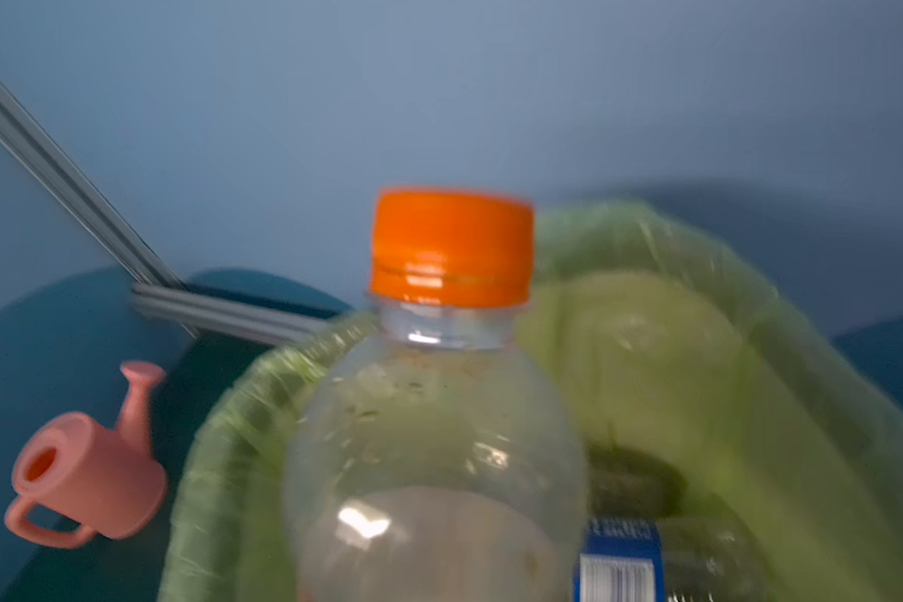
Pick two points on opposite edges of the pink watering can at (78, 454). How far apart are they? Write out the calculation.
Physical size ≈ 15.3 cm
Edge pixels: (18, 456), (151, 453)
Apparent size = sqrt((151 - 18)^2 + (456 - 453)^2) = 133 px
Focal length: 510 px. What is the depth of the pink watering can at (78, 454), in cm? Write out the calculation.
Depth = focal length * physical size / apparent size = 510 * 15.3 / 133 = 58.7 cm
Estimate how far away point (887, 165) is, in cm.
24.9
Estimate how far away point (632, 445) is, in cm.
32.0
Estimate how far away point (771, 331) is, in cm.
19.5
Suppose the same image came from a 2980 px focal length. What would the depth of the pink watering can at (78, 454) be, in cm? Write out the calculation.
Depth = focal length * physical size / apparent size = 2980 * 15.3 / 133 = 342.8 cm
